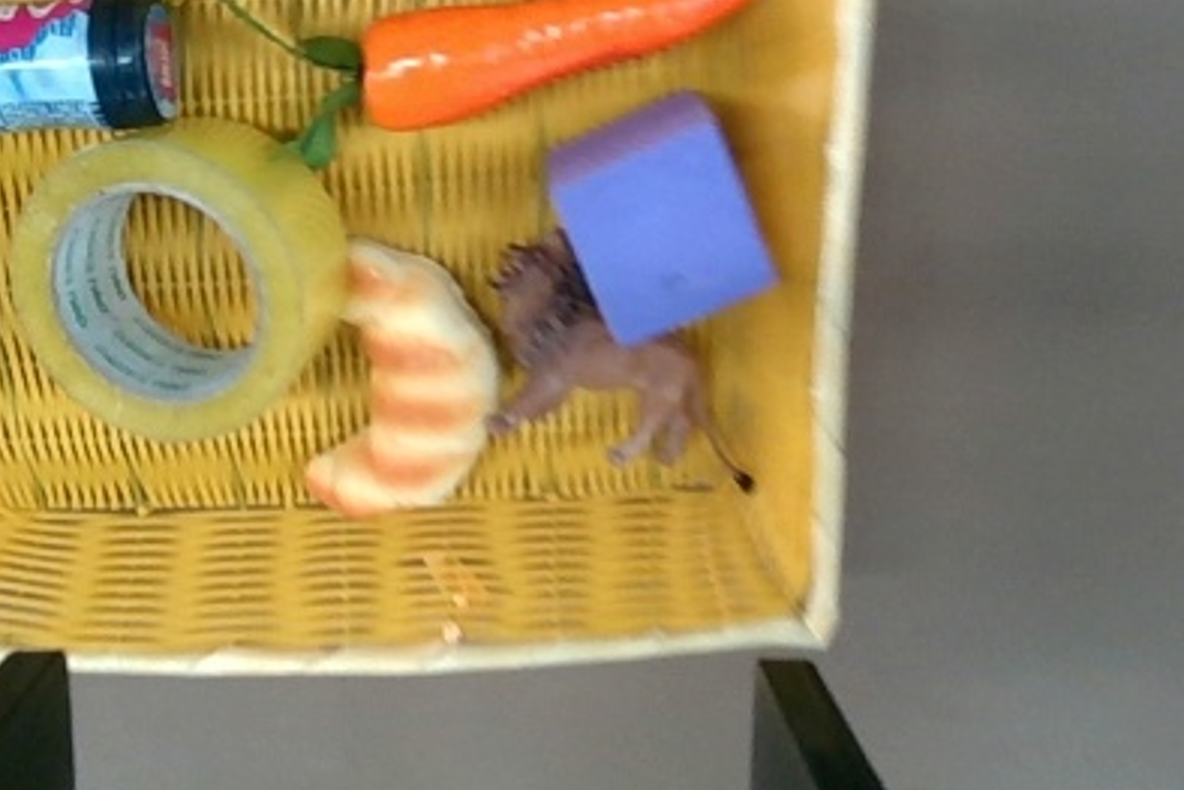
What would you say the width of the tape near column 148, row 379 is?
12.0 cm

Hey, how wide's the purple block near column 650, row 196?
5.9 cm

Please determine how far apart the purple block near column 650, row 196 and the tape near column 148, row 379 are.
19.4 cm

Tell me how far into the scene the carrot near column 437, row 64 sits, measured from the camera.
38.8 cm

